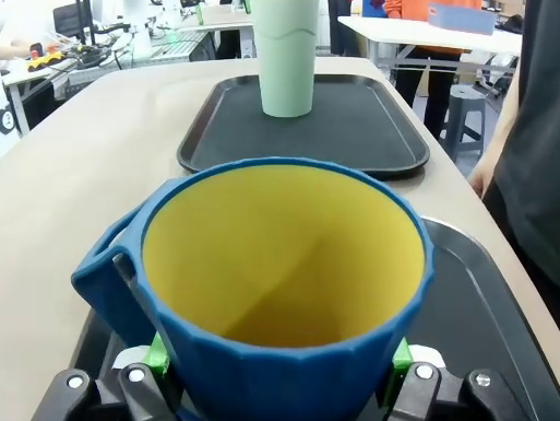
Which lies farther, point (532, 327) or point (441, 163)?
point (441, 163)

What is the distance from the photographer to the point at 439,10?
1.323 m

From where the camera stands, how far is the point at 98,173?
0.408m

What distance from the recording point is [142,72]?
78.0 centimetres

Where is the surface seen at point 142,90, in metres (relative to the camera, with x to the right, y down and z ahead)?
(-0.251, -0.220, 0.669)

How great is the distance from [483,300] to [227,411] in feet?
0.681

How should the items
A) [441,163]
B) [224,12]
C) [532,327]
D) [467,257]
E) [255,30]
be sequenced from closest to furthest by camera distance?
[532,327] → [467,257] → [441,163] → [255,30] → [224,12]

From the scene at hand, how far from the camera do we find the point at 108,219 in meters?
0.333

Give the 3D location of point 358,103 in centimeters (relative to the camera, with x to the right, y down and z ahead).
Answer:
(11.3, -15.5, 54.8)

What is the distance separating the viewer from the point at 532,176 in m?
0.332

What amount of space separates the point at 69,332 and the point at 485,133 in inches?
107.20

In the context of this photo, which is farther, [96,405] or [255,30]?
[255,30]

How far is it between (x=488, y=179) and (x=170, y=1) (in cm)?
234.2

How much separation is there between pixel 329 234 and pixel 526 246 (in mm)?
291

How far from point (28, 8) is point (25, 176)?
13.756ft

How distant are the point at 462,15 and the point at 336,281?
1589 millimetres

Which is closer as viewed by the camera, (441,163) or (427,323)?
(427,323)

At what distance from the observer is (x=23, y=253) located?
295 millimetres

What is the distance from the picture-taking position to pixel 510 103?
1.565 ft

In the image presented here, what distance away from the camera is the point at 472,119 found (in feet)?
7.502

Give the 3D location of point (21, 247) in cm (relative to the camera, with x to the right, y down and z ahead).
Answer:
(-23.4, 3.2, 30.2)

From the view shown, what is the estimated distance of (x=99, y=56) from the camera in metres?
1.661

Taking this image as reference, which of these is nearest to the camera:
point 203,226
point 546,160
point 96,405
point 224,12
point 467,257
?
point 96,405
